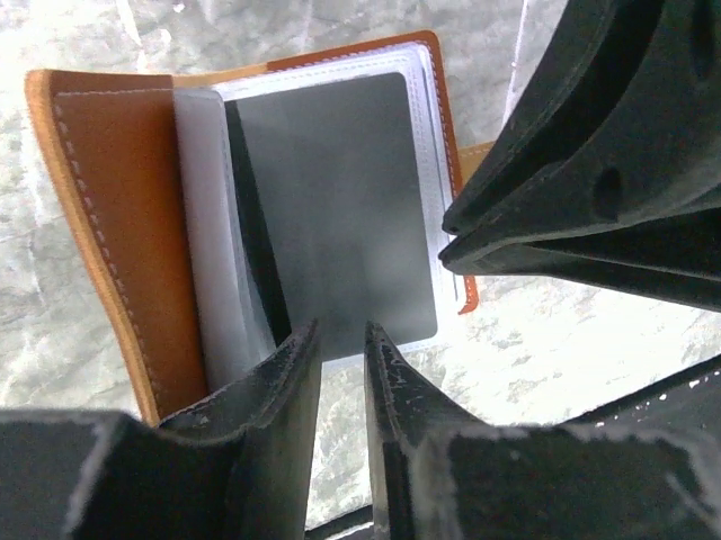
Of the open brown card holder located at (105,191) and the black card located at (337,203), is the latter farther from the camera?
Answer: Yes
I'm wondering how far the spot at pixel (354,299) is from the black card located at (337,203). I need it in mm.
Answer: The distance is about 31 mm.
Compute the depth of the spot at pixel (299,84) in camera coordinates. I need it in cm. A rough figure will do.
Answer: Estimated at 13 cm.
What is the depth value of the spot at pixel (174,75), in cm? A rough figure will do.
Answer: About 14 cm from the camera.
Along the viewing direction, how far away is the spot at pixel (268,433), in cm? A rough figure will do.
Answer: 7 cm from the camera.
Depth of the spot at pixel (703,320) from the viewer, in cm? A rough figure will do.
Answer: It's about 24 cm away.
